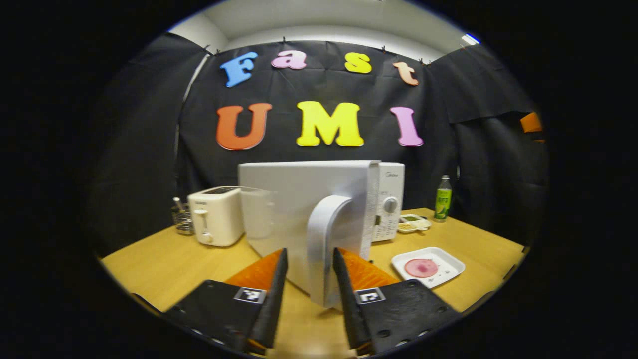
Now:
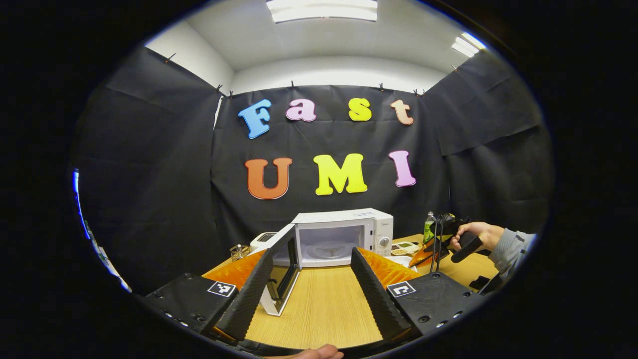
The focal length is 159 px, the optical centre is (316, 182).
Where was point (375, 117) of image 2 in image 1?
[375, 72]
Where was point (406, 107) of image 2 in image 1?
[411, 70]
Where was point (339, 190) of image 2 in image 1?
[327, 142]
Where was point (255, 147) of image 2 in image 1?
[232, 95]
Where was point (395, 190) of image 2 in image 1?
[397, 149]
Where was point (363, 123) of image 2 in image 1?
[361, 76]
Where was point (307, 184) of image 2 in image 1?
[287, 132]
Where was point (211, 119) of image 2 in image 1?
[191, 74]
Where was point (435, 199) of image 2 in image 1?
[442, 169]
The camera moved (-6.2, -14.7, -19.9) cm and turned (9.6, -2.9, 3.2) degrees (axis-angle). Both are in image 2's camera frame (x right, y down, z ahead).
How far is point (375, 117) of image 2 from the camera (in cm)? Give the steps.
Same point in image 1: (375, 72)
Lens distortion: too large to triangulate
Estimated depth ≈ 105.0 cm
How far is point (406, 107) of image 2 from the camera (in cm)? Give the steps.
Same point in image 1: (411, 70)
Lens distortion: too large to triangulate
Estimated depth ≈ 104.8 cm
